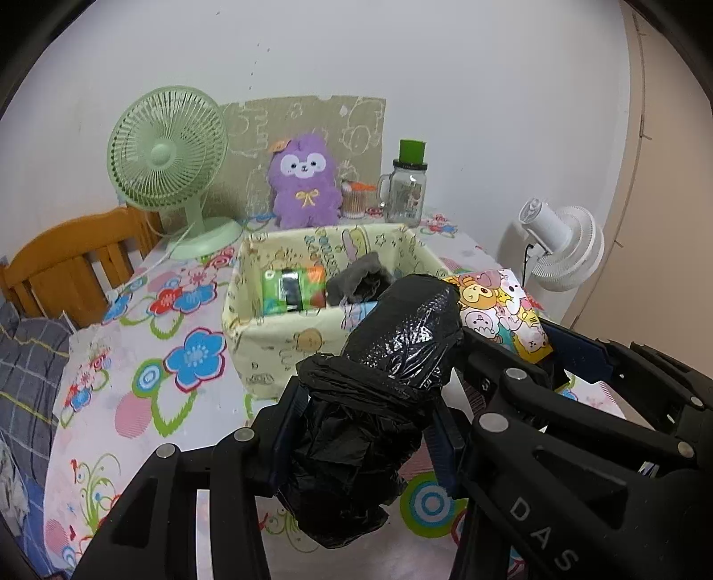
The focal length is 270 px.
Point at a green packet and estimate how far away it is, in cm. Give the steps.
Position in the image: (288, 291)
Opposite edges: (262, 292), (325, 287)
Apparent size = √((325 − 262)² + (292 − 287)²) = 63 px
Actual size ≈ 7.1 cm
Depth = focal length × actual size / apparent size = 270 × 7.1 / 63 = 30.4 cm
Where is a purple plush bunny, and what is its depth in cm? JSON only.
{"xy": [303, 171], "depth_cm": 47.2}
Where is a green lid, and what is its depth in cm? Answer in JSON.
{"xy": [412, 150], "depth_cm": 46.3}
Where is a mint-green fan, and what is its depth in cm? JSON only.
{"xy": [169, 142], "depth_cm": 27.1}
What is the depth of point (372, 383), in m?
0.086
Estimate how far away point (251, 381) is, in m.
0.209
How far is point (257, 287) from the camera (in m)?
0.287
